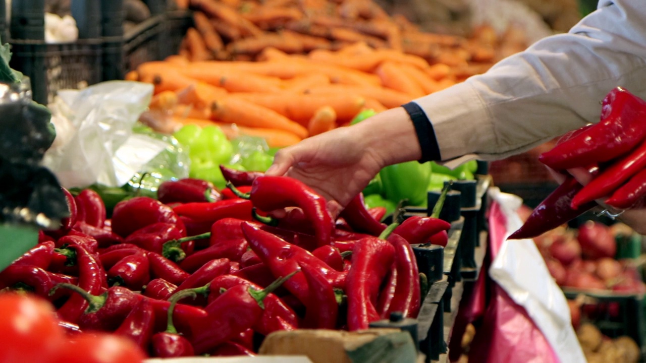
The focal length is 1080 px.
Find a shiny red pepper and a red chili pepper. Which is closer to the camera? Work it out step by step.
Shiny red pepper: at (293, 197), depth ~ 129.8 cm
Red chili pepper: at (234, 315), depth ~ 107.0 cm
Compare the depths: 107.0 < 129.8
Closer: red chili pepper
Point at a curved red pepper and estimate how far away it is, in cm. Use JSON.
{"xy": [288, 260], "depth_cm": 116.2}
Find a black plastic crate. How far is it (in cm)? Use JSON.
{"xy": [57, 65], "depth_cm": 190.9}
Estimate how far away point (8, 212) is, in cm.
87.0
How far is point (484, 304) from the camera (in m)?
1.619
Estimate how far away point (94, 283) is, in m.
1.159
